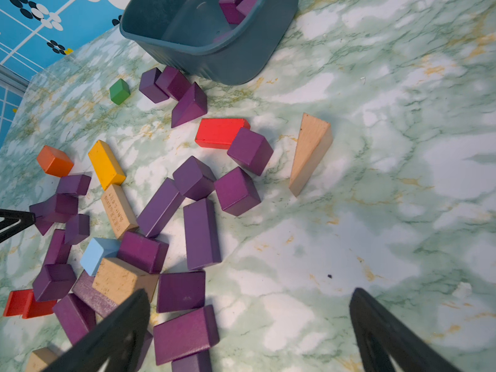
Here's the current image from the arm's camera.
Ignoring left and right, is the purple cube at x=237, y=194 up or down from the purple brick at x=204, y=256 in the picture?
up
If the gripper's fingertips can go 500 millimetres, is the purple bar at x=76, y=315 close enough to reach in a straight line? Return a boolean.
true
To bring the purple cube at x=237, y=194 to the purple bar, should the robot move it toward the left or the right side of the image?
left
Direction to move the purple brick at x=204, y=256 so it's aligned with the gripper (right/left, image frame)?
right
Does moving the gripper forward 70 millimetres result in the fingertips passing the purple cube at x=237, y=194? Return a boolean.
false
